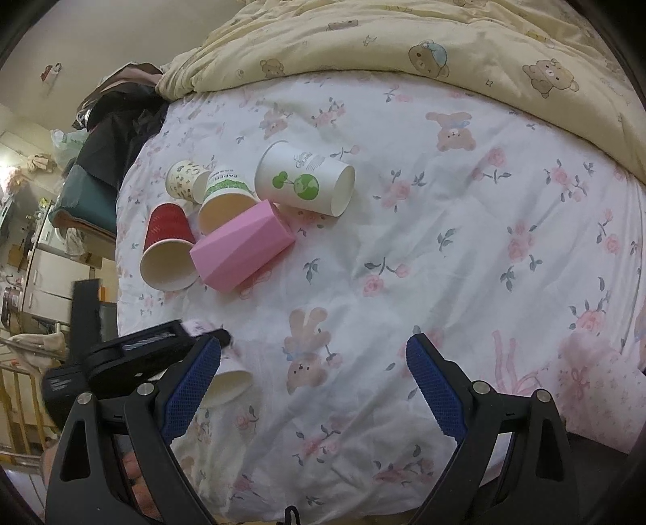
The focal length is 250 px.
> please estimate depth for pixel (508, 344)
13.1 cm.
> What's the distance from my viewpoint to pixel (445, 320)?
16.6 cm.
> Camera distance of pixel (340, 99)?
27.3 cm.
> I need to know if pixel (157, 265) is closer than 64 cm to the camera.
Yes.
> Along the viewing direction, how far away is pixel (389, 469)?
14.1 cm.
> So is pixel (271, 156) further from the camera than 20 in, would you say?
No.
